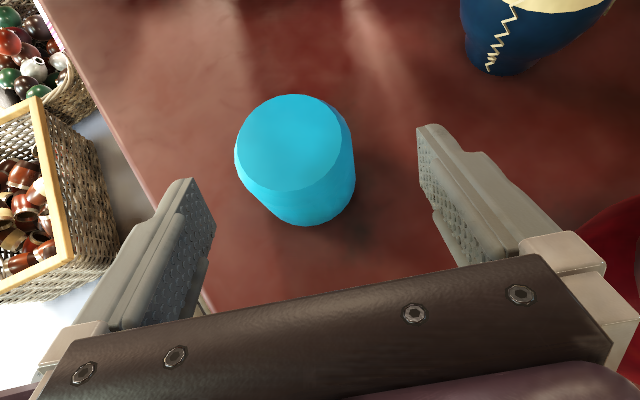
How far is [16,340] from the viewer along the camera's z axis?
1096mm

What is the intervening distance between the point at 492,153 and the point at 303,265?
0.533ft

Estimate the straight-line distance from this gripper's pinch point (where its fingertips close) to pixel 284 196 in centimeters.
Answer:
5.2

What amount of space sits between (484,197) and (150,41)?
1.155ft

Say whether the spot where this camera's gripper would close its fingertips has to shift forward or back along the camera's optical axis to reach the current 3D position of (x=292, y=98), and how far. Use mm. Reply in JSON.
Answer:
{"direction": "forward", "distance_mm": 64}

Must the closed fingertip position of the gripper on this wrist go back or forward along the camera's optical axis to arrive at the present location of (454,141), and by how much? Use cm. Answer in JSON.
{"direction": "back", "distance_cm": 2.8}

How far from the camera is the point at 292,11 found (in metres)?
0.323

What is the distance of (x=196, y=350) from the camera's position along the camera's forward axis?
0.063m

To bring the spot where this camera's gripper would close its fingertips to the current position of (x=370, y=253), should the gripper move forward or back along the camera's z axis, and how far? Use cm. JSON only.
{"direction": "forward", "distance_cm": 9.8}

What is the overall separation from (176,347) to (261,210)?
209mm

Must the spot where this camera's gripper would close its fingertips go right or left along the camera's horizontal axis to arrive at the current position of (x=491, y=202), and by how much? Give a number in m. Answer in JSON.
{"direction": "right", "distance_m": 0.050}

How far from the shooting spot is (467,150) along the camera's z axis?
0.263 m

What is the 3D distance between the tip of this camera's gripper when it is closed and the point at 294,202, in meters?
0.055

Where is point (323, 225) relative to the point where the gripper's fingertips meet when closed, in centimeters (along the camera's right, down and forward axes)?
(0.7, 2.8, 10.8)

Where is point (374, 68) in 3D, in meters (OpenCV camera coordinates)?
(0.046, -0.111, 0.294)

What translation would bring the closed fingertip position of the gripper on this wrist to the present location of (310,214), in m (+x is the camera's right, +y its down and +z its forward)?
(-0.002, 0.018, 0.078)

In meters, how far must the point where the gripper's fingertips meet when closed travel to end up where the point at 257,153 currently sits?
0.068

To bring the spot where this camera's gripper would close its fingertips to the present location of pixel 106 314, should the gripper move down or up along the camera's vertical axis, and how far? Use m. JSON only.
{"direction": "down", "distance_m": 0.038}

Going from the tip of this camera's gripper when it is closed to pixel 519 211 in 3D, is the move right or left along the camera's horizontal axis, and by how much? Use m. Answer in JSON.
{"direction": "right", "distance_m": 0.055}

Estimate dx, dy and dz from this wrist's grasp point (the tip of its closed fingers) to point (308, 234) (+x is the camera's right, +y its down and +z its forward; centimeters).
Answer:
(-0.4, 3.4, 10.8)
